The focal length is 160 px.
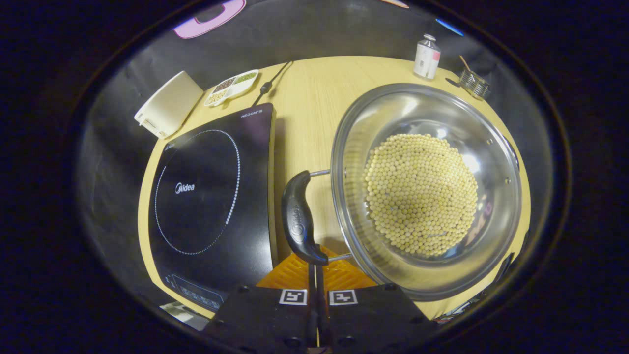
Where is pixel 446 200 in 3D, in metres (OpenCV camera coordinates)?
(0.176, 0.031, 0.157)

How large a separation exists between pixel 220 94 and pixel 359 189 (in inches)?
17.45

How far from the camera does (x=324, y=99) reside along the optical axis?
0.26 m

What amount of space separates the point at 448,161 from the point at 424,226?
0.12m

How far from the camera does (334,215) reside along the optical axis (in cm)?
17.8

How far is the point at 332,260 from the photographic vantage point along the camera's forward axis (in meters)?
0.11

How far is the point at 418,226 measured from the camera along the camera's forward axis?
15.5 cm

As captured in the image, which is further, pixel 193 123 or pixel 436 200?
pixel 193 123

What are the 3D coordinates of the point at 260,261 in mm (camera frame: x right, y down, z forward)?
(-53, 88, 126)

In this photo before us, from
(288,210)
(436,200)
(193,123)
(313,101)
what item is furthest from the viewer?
(193,123)

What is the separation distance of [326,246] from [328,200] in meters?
0.06

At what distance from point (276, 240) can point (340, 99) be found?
27.6 centimetres

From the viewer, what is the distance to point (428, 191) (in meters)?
0.17

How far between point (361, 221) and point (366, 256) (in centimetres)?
6.1

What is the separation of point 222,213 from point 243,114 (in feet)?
0.52

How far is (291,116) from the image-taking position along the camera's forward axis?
247 millimetres

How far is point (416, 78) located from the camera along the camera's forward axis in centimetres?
26.2

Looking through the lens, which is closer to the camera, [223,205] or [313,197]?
[223,205]

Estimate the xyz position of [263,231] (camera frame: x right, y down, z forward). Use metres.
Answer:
(-0.050, 0.055, 0.137)

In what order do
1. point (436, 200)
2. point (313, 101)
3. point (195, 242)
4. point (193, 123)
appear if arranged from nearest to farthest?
1. point (195, 242)
2. point (436, 200)
3. point (313, 101)
4. point (193, 123)

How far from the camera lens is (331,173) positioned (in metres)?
0.13

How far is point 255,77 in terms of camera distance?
0.32m

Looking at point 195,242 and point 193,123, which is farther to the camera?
point 193,123
